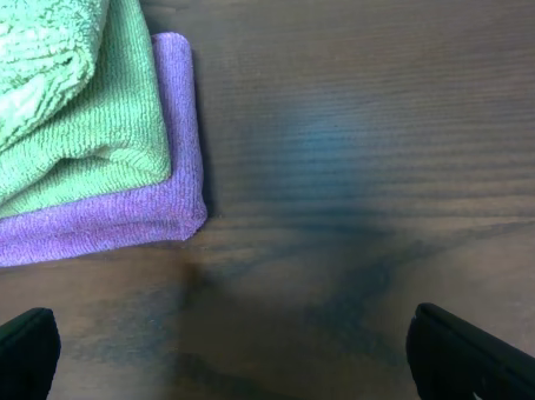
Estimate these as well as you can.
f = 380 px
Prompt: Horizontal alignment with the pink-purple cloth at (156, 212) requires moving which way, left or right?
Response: left

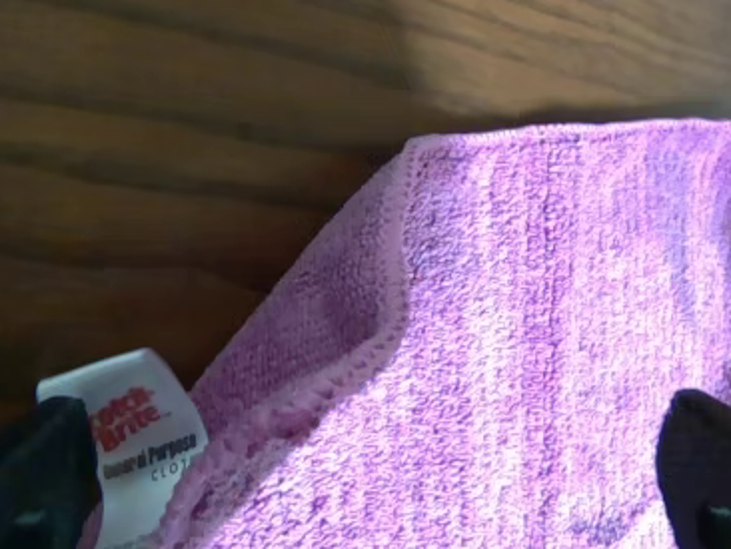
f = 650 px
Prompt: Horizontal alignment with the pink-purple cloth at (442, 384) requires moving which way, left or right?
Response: right

